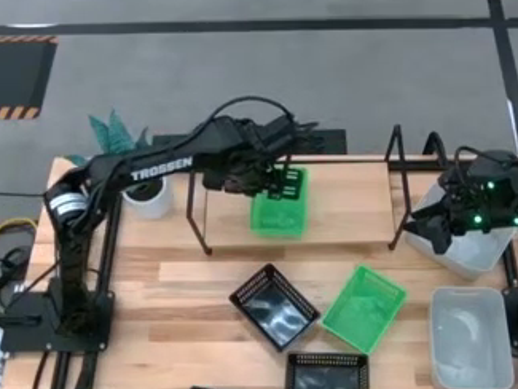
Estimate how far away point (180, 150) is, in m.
0.739
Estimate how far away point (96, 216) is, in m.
0.712
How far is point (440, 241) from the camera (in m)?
0.792
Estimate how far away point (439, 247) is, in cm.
79.9
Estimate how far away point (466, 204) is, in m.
0.814
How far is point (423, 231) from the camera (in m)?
0.865
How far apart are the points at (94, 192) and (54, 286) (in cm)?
29.7
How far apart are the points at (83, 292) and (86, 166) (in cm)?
28.7
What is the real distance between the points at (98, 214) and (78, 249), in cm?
11.1
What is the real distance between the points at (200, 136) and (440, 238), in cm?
39.9
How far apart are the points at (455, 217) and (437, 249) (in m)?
0.071
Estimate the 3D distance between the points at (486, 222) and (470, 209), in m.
0.032
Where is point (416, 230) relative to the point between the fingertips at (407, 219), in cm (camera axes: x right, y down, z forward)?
0.7, 2.1, -4.3
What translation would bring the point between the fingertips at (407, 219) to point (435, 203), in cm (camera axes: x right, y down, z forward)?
4.8, -2.8, -1.2
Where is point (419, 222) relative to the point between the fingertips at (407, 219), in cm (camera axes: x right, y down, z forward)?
0.9, 0.7, -5.9
